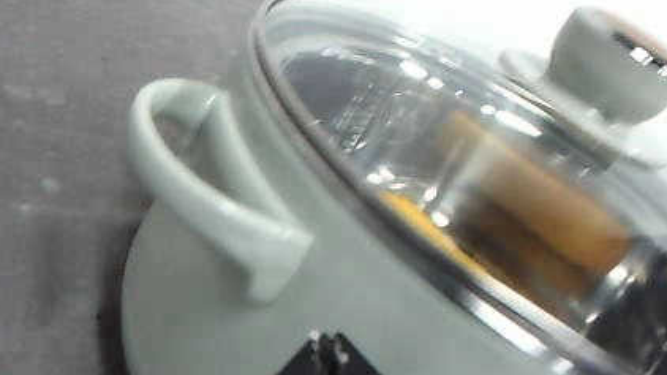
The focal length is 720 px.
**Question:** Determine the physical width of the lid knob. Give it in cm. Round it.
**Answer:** 3

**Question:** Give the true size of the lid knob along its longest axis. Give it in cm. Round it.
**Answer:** 4

